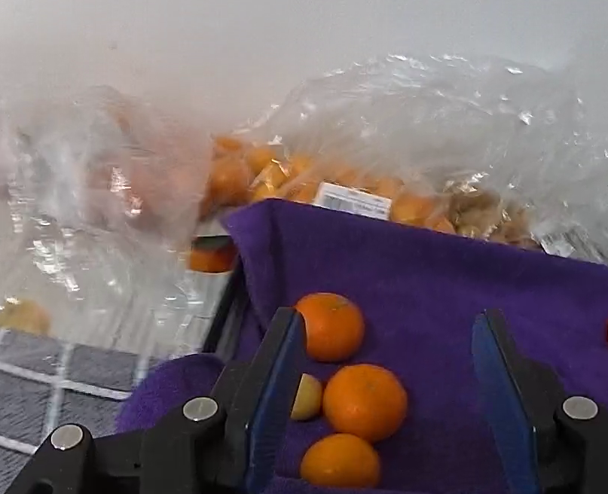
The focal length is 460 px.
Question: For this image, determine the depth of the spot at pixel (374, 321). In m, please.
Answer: Approx. 0.28 m.

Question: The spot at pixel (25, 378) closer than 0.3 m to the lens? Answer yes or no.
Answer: Yes.

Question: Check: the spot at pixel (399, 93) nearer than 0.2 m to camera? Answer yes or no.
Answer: No.

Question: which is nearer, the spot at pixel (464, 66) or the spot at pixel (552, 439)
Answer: The spot at pixel (552, 439).

